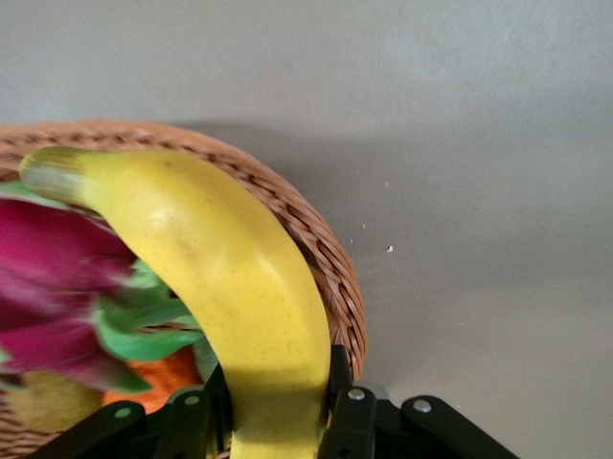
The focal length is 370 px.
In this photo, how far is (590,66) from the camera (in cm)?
22.0

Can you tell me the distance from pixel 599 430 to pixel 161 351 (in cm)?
34.2

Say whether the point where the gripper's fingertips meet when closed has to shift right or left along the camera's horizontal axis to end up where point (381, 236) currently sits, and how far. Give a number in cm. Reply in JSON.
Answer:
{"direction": "right", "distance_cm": 6.2}

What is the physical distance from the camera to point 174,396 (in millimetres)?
120

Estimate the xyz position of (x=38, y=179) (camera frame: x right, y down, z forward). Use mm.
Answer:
(-83, -16, 113)

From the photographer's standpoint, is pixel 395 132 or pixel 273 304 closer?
pixel 273 304

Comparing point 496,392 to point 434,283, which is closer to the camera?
point 434,283

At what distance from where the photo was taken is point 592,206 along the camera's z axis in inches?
9.62

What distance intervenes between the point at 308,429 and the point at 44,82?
0.27m

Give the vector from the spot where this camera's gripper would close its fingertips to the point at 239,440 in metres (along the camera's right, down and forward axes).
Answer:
(-0.012, 0.010, -0.041)

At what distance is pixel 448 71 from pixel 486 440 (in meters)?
0.21

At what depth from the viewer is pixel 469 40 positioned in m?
0.22

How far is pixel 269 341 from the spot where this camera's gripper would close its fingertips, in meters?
0.06

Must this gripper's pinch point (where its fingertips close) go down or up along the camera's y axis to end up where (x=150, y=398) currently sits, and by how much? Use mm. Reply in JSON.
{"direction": "down", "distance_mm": 42}

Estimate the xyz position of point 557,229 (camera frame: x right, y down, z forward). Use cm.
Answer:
(17.0, -0.1, 25.1)

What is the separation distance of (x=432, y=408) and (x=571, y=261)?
0.701 feet

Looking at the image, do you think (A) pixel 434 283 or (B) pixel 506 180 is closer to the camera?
(B) pixel 506 180

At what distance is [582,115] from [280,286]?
23.4 centimetres

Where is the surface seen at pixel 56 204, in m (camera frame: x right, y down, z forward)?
(-0.110, -0.012, 0.160)

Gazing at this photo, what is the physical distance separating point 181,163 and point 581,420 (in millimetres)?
361

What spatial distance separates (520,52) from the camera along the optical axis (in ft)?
0.72

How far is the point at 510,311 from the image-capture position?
0.889 feet

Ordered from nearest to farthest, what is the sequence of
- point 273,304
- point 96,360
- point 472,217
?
point 273,304 < point 96,360 < point 472,217

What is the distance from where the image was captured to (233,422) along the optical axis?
131 millimetres

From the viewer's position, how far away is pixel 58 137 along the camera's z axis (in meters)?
0.17

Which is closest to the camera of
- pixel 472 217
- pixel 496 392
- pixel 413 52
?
pixel 413 52

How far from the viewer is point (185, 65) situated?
0.23 meters
